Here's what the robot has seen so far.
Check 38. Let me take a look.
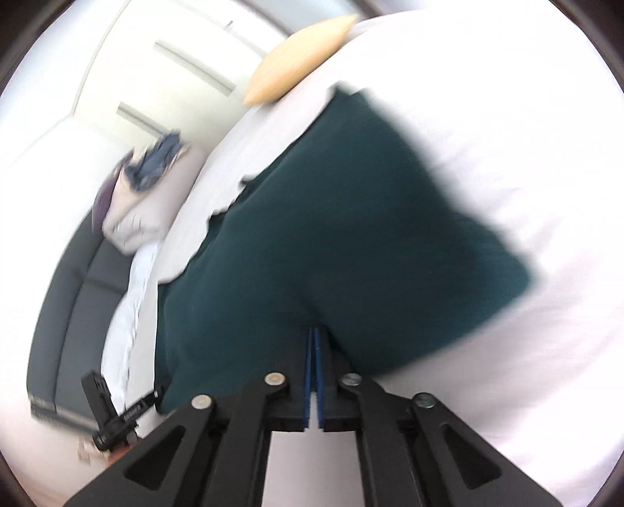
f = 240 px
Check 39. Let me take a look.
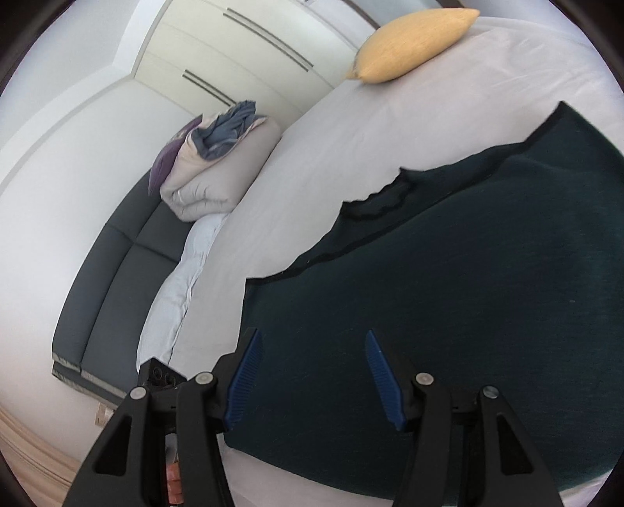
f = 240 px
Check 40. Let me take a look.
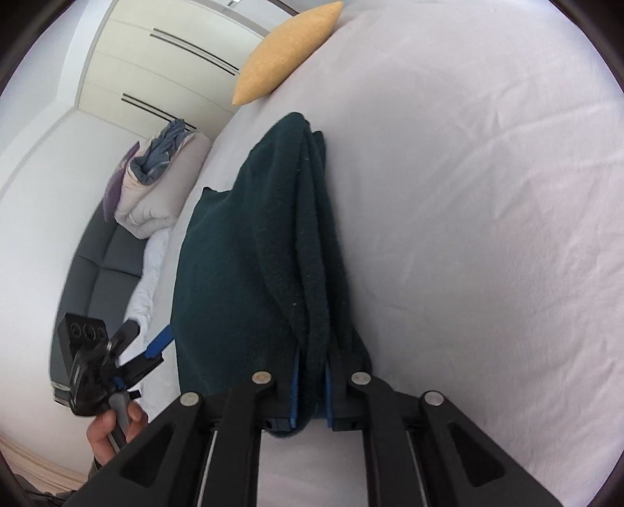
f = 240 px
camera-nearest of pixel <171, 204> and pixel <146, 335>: pixel <146, 335>
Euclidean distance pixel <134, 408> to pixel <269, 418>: 10.3 inches
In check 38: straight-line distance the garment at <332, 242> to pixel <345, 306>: 1.4 inches
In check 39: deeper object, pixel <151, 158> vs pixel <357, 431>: pixel <151, 158>
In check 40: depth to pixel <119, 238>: 50.6 inches
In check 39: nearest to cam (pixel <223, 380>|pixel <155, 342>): pixel <223, 380>
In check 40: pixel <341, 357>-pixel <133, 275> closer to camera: pixel <341, 357>
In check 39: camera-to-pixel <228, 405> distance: 2.6 inches
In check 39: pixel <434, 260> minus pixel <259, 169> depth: -38.0 inches
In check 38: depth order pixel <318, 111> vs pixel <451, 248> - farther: pixel <318, 111>
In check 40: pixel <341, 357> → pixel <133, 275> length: 68.6 inches
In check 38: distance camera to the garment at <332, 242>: 5.0 inches
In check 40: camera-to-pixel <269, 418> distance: 2.4 inches
